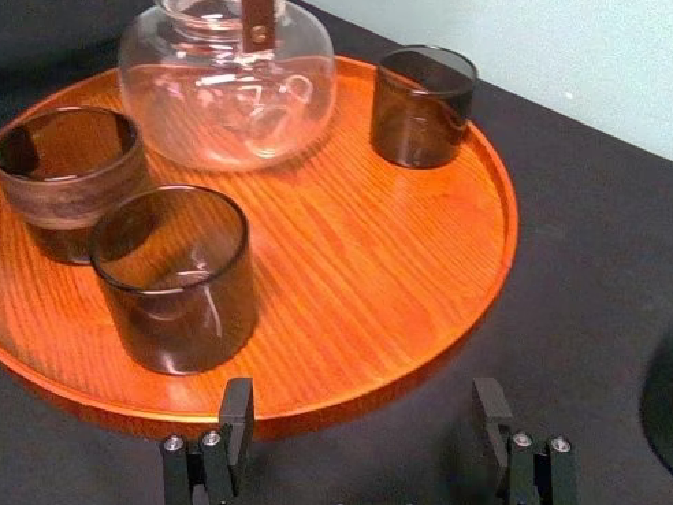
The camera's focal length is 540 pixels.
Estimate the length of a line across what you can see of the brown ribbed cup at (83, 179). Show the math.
Physical span ~ 6.6 cm
Opposite edges: (15, 211), (143, 152)
Apparent span = sqrt((143 - 15)**2 + (211 - 152)**2) = 141 px
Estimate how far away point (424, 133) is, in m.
0.35
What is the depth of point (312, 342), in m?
0.26
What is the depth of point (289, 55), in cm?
32.1
